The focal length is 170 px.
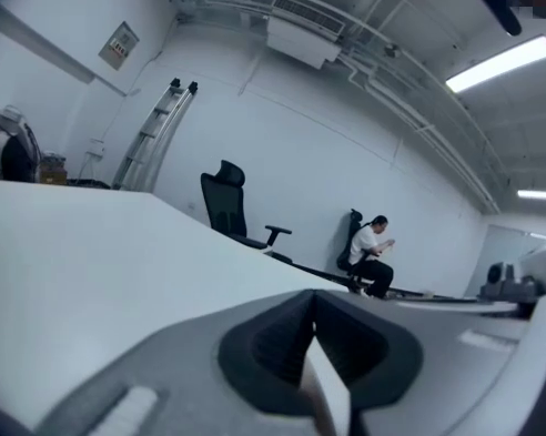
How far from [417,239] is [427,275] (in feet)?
3.008

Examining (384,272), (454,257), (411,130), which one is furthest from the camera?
(454,257)

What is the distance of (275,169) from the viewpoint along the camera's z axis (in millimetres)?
2036

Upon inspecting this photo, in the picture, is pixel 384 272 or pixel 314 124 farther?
pixel 314 124

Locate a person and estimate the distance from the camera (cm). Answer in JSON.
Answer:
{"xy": [372, 254], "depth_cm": 159.9}

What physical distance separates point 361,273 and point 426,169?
2148 mm

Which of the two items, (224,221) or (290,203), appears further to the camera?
(290,203)

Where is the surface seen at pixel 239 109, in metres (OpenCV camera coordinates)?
(-0.478, -1.368, 1.910)

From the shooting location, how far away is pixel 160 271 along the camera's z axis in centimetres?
28.0

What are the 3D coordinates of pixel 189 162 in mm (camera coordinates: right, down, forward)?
(-1072, -677, 2001)

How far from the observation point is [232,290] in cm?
31.9

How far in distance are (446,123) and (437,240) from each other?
83.63 inches

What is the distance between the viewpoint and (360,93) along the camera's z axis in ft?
6.028

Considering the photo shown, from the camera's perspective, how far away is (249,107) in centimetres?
190.7

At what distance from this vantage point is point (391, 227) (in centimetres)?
214.2

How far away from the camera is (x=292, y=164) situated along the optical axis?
202.6 centimetres

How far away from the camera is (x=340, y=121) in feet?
6.313

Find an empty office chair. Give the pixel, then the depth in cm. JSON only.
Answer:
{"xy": [226, 204], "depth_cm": 127.0}

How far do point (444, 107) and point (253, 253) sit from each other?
10.283 feet
